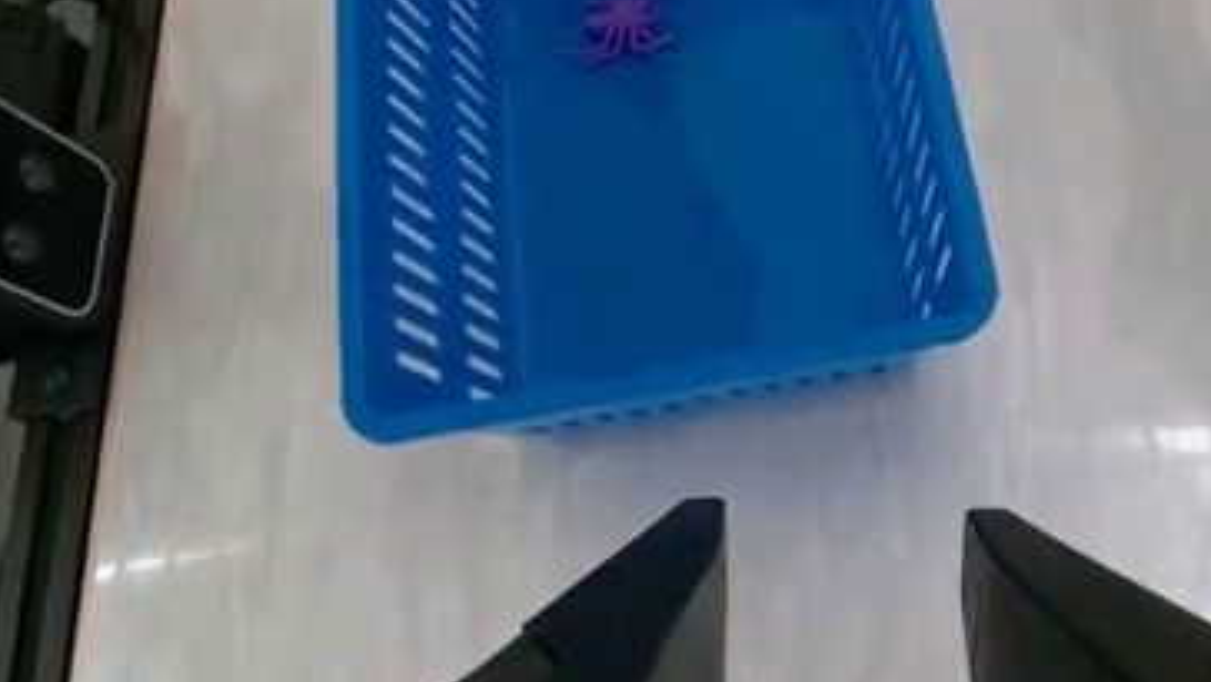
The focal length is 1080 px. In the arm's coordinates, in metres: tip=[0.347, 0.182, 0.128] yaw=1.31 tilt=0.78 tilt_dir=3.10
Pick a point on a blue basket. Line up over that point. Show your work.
Blue basket: pixel (640, 94)
Spot straight below the gripper: (932, 675)
Gap right in the image ≈ -0.062 m
Gap up in the image ≈ 0.138 m
Image right, in the arm's axes = (cos(yaw), sin(yaw)) = (cos(1.31), sin(1.31)) = (0.258, 0.966)
Image up, in the arm's axes = (-sin(yaw), cos(yaw)) = (-0.966, 0.258)
Move = gap right · image right + gap up · image up = -0.062 · (0.258, 0.966) + 0.138 · (-0.966, 0.258) = (-0.149, -0.024) m
Target = tip + move = (0.347, 0.182) + (-0.149, -0.024) = (0.198, 0.158) m
Distance to move = √((-0.149)² + (-0.024)²) = 0.151 m
Lined up before moving (within 0.02 m)? 0.151 ≥ 0.02, so no
